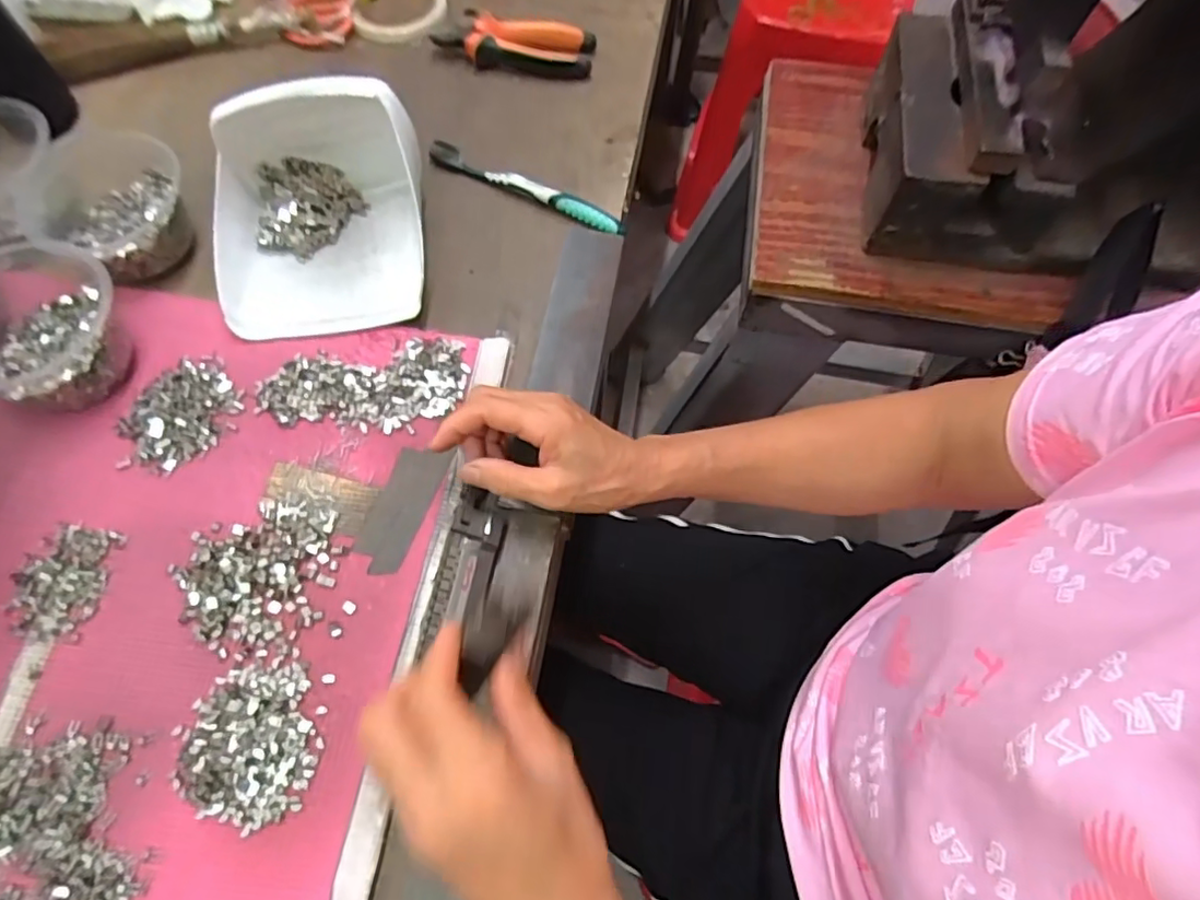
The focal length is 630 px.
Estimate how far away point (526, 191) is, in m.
0.520
